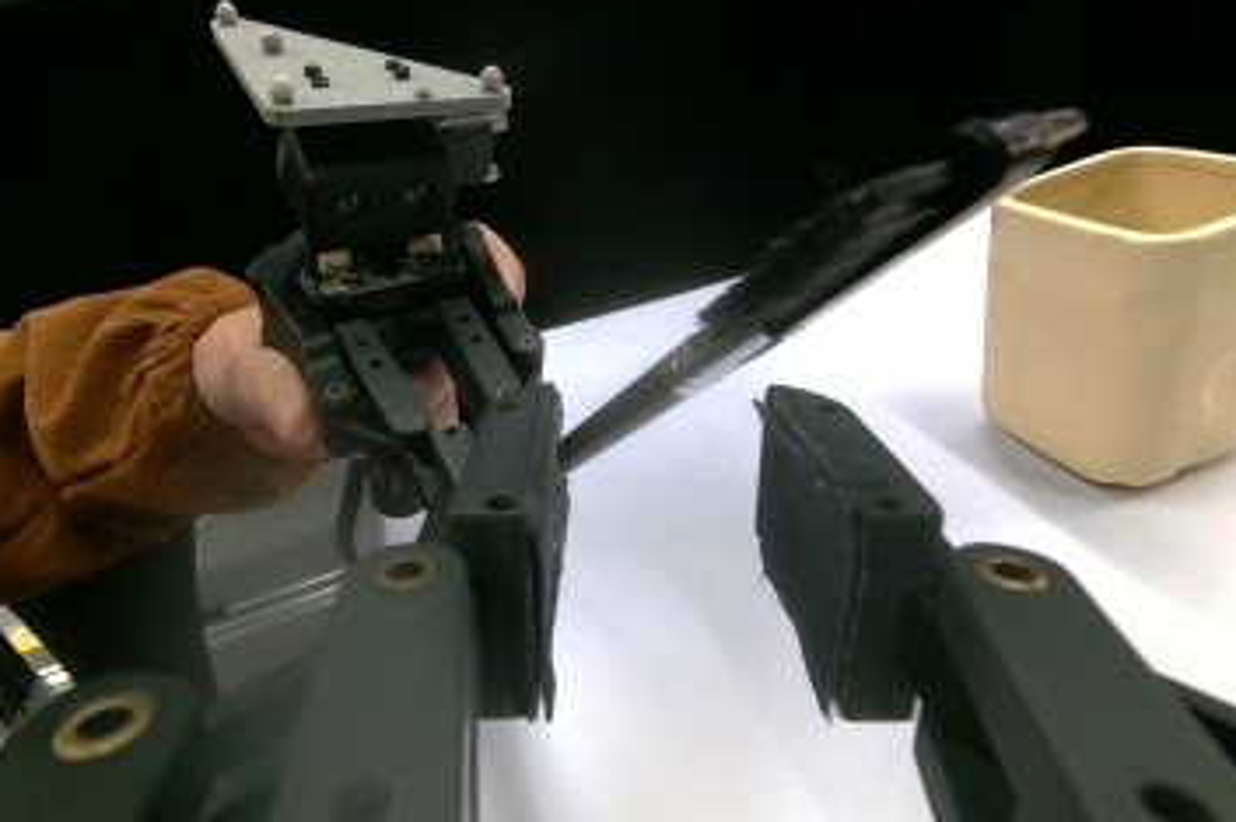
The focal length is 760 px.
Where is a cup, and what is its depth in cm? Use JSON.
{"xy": [1136, 316], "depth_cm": 26.0}
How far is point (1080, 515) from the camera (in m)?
0.297
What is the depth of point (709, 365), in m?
0.089
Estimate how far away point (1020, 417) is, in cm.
32.6
